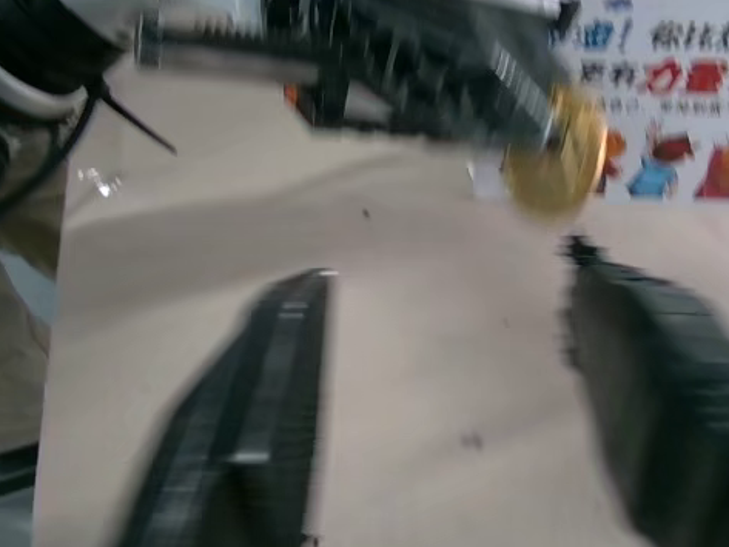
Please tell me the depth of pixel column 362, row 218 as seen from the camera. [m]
Around 0.344 metres

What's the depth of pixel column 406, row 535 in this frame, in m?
Around 0.235 metres

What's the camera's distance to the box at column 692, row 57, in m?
Around 0.263 metres

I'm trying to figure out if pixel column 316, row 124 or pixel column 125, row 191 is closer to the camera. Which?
Pixel column 316, row 124

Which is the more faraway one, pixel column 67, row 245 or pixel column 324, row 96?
Pixel column 67, row 245

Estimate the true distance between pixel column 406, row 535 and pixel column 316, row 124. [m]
Around 0.158 metres

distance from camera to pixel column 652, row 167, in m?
Around 0.312 metres

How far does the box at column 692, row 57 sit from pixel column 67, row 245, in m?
Around 0.341 metres

